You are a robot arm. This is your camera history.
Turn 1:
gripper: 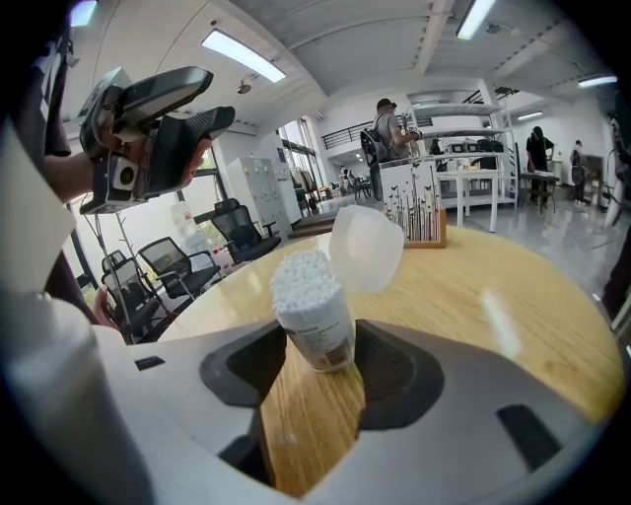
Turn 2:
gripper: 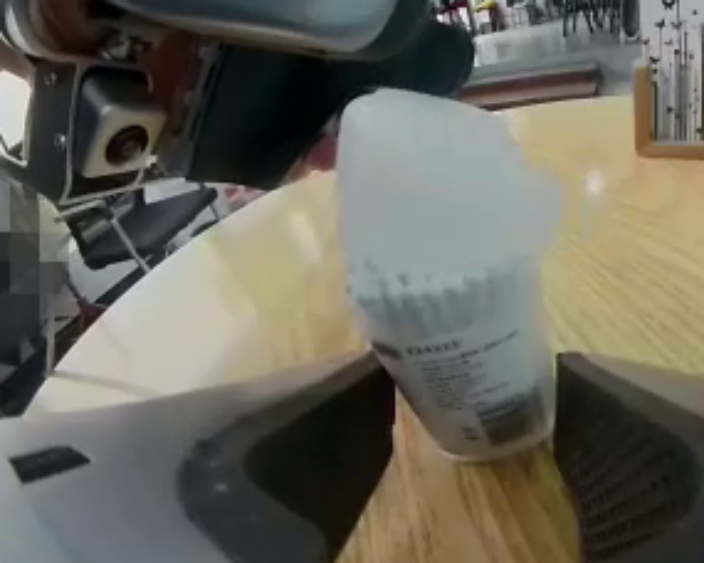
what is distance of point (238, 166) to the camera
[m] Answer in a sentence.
Point (238, 166) sits about 0.15 meters away.

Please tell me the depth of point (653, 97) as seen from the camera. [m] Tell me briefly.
0.16 meters or so.

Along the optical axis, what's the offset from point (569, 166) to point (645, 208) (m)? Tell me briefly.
-0.07 meters.

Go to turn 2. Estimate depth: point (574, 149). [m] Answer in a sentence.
It's about 0.23 meters away.

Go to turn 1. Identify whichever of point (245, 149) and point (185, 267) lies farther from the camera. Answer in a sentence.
It's point (245, 149).

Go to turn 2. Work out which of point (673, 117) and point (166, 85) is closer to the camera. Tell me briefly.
Point (166, 85), by the look of it.

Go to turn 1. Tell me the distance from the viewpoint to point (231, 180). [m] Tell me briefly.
2.48 meters.

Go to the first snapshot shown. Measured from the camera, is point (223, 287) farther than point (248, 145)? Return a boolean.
false

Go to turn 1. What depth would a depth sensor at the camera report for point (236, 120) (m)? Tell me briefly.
About 2.41 meters.

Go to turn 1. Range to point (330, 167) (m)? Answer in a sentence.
Its depth is about 4.87 meters.

